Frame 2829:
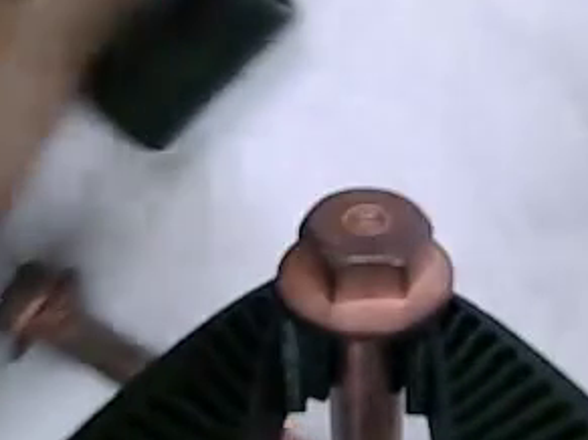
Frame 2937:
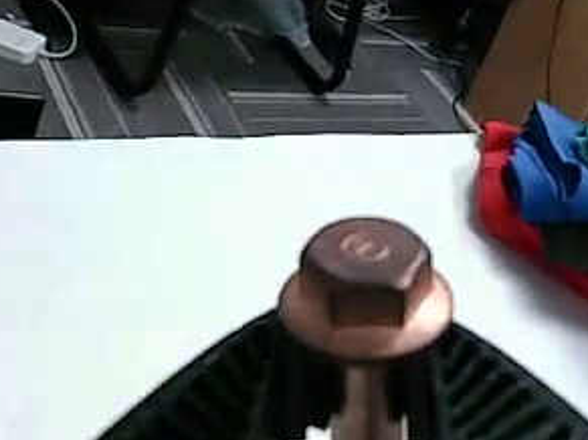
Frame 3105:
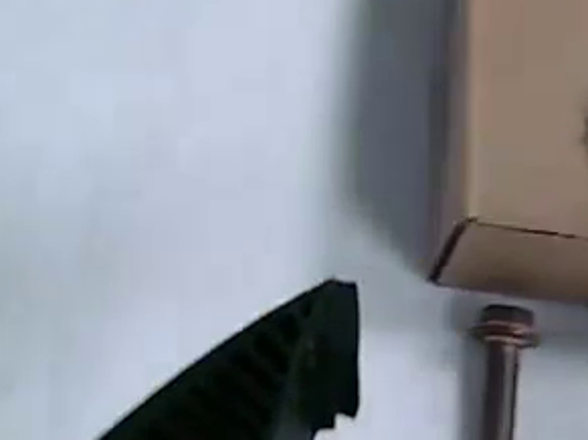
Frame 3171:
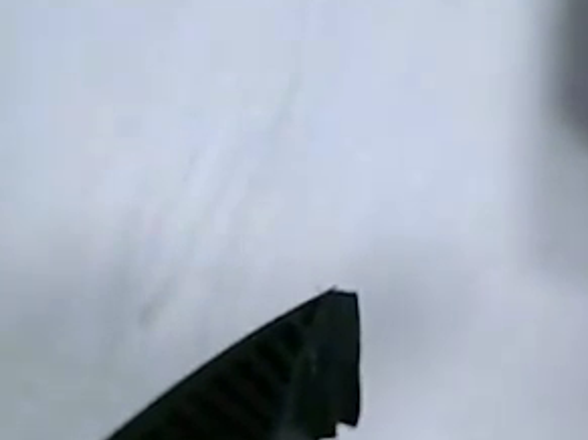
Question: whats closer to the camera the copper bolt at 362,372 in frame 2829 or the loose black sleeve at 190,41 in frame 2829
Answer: Should be the copper bolt.

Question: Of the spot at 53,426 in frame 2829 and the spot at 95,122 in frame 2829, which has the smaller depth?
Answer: The spot at 95,122 in frame 2829 is closer.

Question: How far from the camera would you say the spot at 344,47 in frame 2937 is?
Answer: 1.919 meters.

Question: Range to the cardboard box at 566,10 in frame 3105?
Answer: Its depth is about 0.318 meters.

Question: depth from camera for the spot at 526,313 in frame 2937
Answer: Looks like 0.473 meters.

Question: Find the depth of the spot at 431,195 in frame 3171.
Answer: 0.214 meters or so.

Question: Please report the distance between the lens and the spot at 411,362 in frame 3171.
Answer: About 0.195 meters.

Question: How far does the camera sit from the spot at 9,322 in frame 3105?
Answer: 0.267 meters from the camera.

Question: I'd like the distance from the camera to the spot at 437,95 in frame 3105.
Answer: 0.303 meters, roughly.

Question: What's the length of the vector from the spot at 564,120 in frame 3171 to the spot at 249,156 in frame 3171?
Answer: ~0.079 meters

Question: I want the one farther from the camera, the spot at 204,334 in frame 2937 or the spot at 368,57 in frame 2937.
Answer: That would be the spot at 368,57 in frame 2937.

